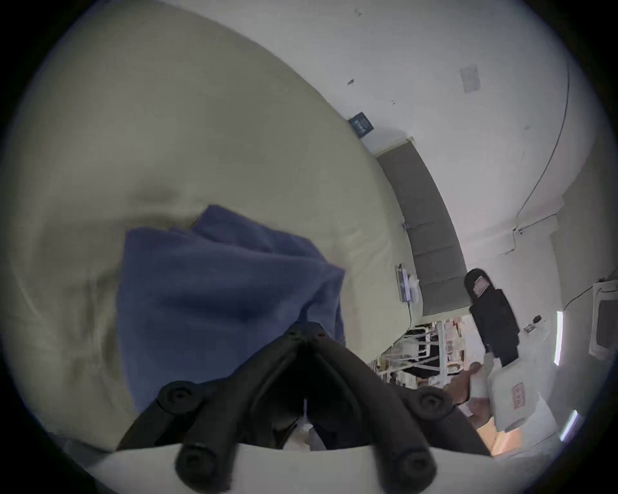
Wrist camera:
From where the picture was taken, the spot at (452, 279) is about 69.8 cm away.
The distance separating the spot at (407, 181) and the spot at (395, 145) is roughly 32.3 cm.
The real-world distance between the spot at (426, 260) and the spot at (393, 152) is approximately 75.0 cm.
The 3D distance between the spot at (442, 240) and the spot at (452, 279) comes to 20.4 cm.
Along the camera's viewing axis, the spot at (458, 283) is 67.3 cm out.
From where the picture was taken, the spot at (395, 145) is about 104.5 cm away.
